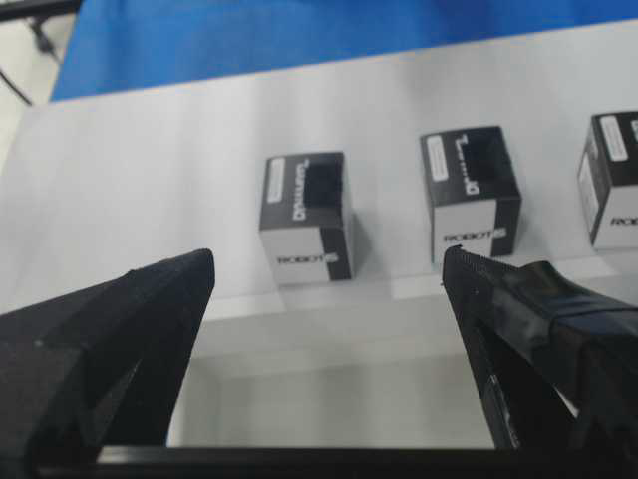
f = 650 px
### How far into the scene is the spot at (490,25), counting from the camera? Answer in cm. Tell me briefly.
65.1 centimetres.

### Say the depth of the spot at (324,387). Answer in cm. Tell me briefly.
Somewhere near 43.9 centimetres.

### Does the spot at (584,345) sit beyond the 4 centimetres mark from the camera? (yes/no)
Yes

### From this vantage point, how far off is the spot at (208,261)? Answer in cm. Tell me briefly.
Roughly 15.5 centimetres from the viewpoint.

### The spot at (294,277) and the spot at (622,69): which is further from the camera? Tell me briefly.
That would be the spot at (622,69).

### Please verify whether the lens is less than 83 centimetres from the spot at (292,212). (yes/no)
Yes

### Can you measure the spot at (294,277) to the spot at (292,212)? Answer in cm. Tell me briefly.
The distance is about 4.7 centimetres.

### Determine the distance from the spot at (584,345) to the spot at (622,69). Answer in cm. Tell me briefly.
About 44.4 centimetres.

